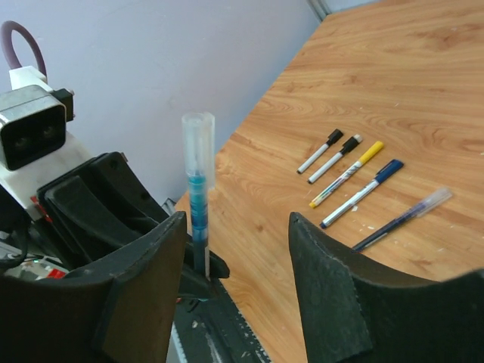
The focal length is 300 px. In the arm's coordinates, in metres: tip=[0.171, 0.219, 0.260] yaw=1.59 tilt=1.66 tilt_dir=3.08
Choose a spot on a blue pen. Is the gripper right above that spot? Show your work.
Blue pen: at (395, 164)
Where the gripper would land: (402, 349)
Offset right in the picture ≈ 0.080 m (as if seen from straight overhead; perspective puts the point's pixel left of the landing spot)
Offset up in the picture ≈ 0.209 m
Picture right, in the arm's axes = (cos(yaw), sin(yaw)) = (cos(1.59), sin(1.59)) = (-0.019, 1.000)
Picture up, in the arm's axes = (-sin(yaw), cos(yaw)) = (-1.000, -0.019)
Move = offset right × picture right + offset up × picture up = 0.080 × (-0.019, 1.000) + 0.209 × (-1.000, -0.019) = (-0.211, 0.076) m
Goal = tip + move = (0.171, 0.219) + (-0.211, 0.076) = (-0.040, 0.295) m
Length of the move = √((-0.211)² + 0.076²) = 0.224 m
Lined up (within 0.02 m)? 0.224 ≥ 0.02, so no
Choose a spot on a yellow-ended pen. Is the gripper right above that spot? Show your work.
Yellow-ended pen: at (376, 147)
Where the gripper would land: (402, 349)
Offset right in the picture ≈ 0.071 m (as if seen from straight overhead; perspective puts the point's pixel left of the landing spot)
Offset up in the picture ≈ 0.257 m
Picture right, in the arm's axes = (cos(yaw), sin(yaw)) = (cos(1.59), sin(1.59)) = (-0.019, 1.000)
Picture up, in the arm's axes = (-sin(yaw), cos(yaw)) = (-1.000, -0.019)
Move = offset right × picture right + offset up × picture up = 0.071 × (-0.019, 1.000) + 0.257 × (-1.000, -0.019) = (-0.258, 0.066) m
Goal = tip + move = (0.171, 0.219) + (-0.258, 0.066) = (-0.087, 0.285) m
Length of the move = √((-0.258)² + 0.066²) = 0.266 m
Lined up (within 0.02 m)? 0.266 ≥ 0.02, so no
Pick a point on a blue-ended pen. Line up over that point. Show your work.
Blue-ended pen: at (442, 194)
Where the gripper would land: (402, 349)
Offset right in the picture ≈ 0.106 m
Offset up in the picture ≈ 0.138 m
Picture right, in the arm's axes = (cos(yaw), sin(yaw)) = (cos(1.59), sin(1.59)) = (-0.019, 1.000)
Picture up, in the arm's axes = (-sin(yaw), cos(yaw)) = (-1.000, -0.019)
Move = offset right × picture right + offset up × picture up = 0.106 × (-0.019, 1.000) + 0.138 × (-1.000, -0.019) = (-0.140, 0.103) m
Goal = tip + move = (0.171, 0.219) + (-0.140, 0.103) = (0.031, 0.322) m
Length of the move = √((-0.140)² + 0.103²) = 0.174 m
Already lined up (within 0.02 m)? 0.174 ≥ 0.02, so no
